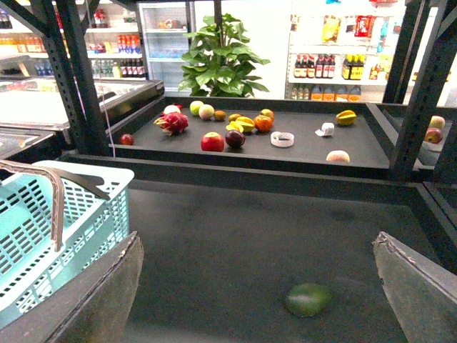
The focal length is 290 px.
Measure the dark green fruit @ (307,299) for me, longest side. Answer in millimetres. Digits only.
82
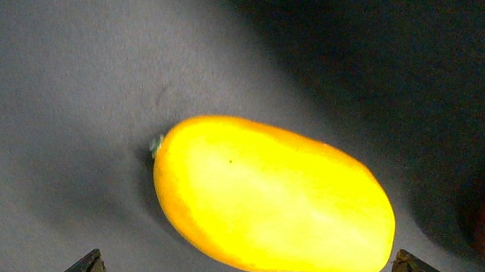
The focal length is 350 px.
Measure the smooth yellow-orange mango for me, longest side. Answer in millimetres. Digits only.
98
